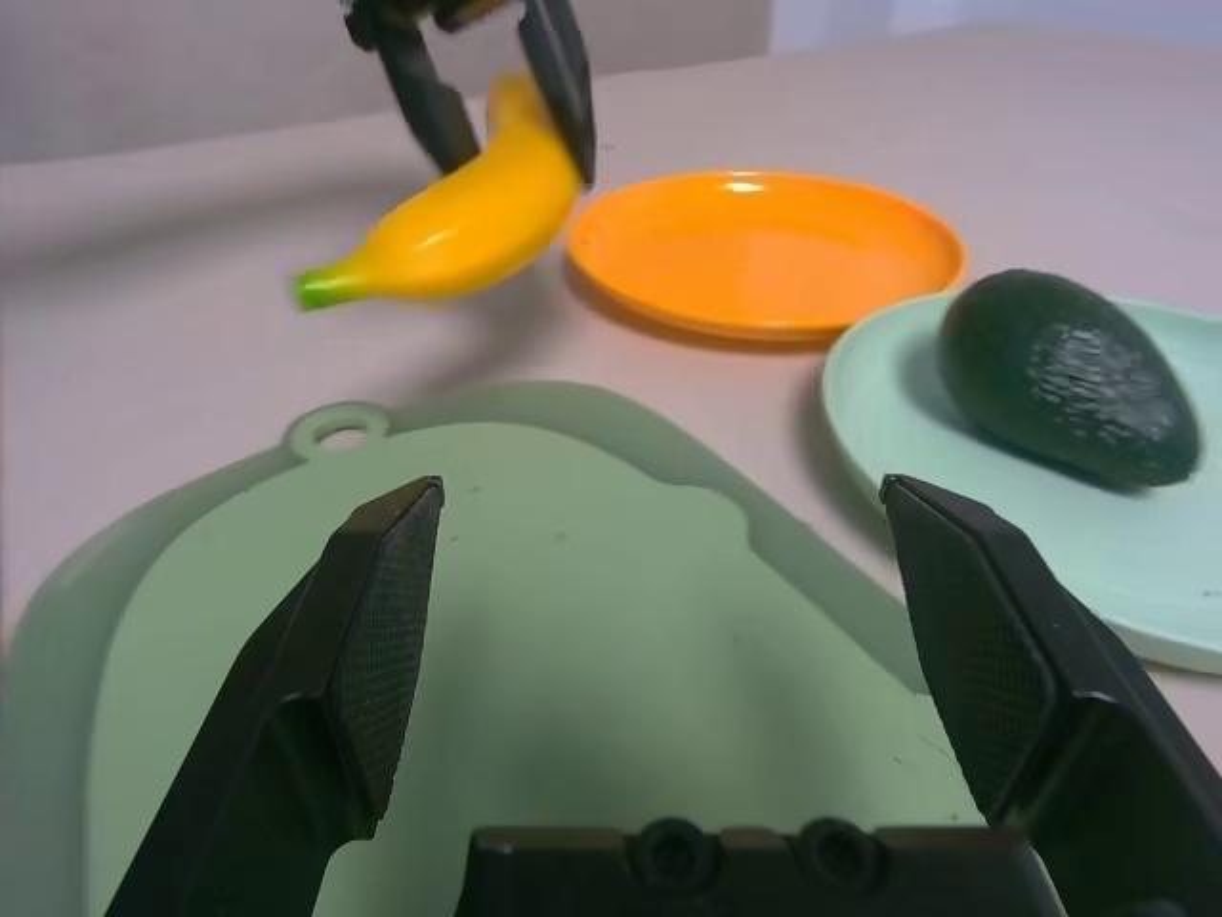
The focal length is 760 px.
[request] If the picture were reflected across its vertical centre line, is the avocado located at <1045, 363> then to the left or right of the yellow banana located at <489, 218>?
[reply] left
[request] Sweeping upward from the bottom border of the picture, would the avocado located at <1045, 363> be reached after the yellow banana located at <489, 218>?
[reply] no
[request] Is a small leftward camera yaw a good way to centre the avocado located at <1045, 363>?
[reply] no
[request] If you kept only the pixel columns with index below width / 2, would the green plate located at <1135, 554> still be visible?
[reply] no
